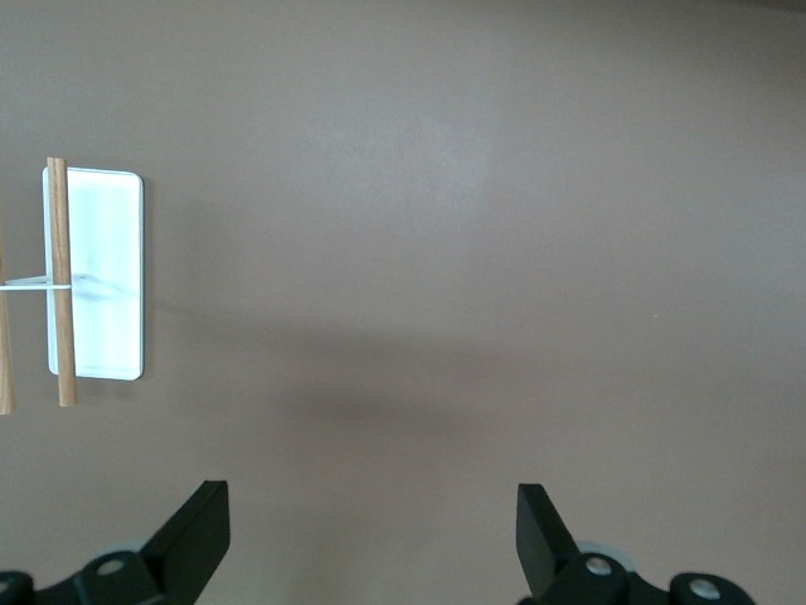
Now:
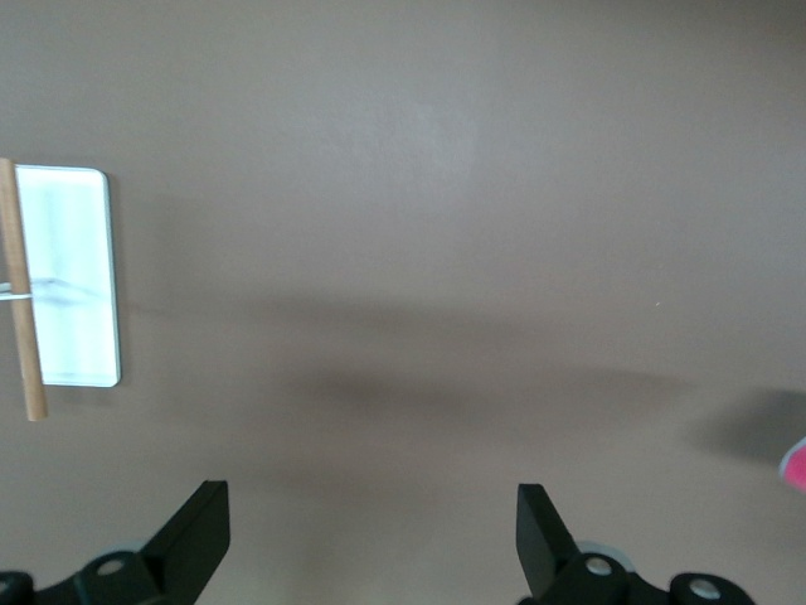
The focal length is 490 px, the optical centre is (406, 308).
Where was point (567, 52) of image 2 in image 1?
[574, 80]
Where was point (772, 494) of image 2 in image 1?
[764, 502]
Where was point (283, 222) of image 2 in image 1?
[307, 228]
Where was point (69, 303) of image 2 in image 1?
[99, 298]
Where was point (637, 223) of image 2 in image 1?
[637, 239]
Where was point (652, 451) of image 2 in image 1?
[650, 457]
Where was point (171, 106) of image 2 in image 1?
[207, 117]
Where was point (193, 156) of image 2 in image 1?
[225, 164]
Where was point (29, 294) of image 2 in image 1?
[69, 285]
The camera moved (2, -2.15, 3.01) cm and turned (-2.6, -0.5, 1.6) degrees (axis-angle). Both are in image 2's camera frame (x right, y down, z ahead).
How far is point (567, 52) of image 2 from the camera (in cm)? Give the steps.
In image 1: (574, 80)
Lens distortion: small
Corrected for the turn = (574, 80) rotated by (2.6, 0.5, -1.6) degrees = (576, 47)
Parallax in x = 576 - 567 = 9 px, too small to triangulate
Depth by eye ≈ 48.2 cm
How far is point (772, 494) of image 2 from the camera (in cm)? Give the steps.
In image 1: (764, 502)
Lens distortion: small
Corrected for the turn = (764, 502) rotated by (2.6, 0.5, -1.6) degrees = (770, 468)
Parallax in y = 468 - 494 = -26 px
Pixels from centre = 468 - 308 = 160 px
Depth = (focal length · move down - pixels from centre · move ahead) / parallax = (490 · (-2.15) - 160 · 3.01) / (-26) = (-1053.5 - 481.6) / (-26) = -1535.1 / (-26) = 59.0 cm
